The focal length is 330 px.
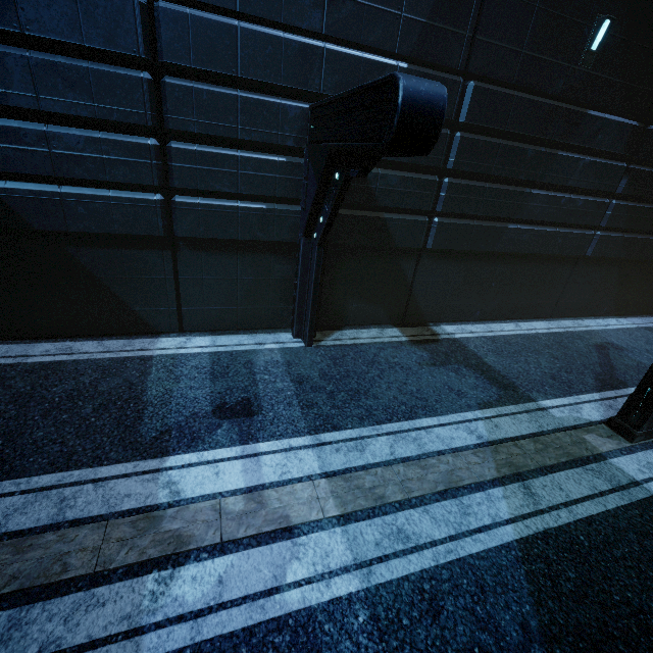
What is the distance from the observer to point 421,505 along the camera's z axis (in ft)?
14.9

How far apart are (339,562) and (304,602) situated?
0.54 meters

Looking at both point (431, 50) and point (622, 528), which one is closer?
point (622, 528)

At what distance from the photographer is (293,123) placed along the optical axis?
20.5ft

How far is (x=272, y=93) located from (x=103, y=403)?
632 cm

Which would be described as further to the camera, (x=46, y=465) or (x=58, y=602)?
(x=46, y=465)

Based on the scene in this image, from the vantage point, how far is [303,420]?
18.6 feet

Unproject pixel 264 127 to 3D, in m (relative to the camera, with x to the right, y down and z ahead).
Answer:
(-1.16, -3.75, 6.14)

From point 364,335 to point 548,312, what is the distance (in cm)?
725

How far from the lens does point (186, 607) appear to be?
3.21m

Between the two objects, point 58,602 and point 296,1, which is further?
point 296,1

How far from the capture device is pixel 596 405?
7.15m

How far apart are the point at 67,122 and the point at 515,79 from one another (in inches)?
356

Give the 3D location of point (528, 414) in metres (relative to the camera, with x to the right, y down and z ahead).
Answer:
(4.06, 1.78, 6.57)

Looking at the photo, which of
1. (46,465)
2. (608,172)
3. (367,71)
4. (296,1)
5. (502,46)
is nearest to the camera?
(46,465)

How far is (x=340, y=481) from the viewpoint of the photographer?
15.3 feet

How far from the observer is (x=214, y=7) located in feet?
17.8

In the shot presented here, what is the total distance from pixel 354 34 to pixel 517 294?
8.44m

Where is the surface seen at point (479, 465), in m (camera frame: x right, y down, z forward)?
(2.44, 2.23, 5.23)

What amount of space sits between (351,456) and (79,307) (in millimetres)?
6300

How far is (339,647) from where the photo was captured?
10.1 feet

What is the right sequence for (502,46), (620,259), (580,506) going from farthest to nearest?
(620,259) → (502,46) → (580,506)

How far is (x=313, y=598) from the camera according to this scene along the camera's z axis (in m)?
3.40
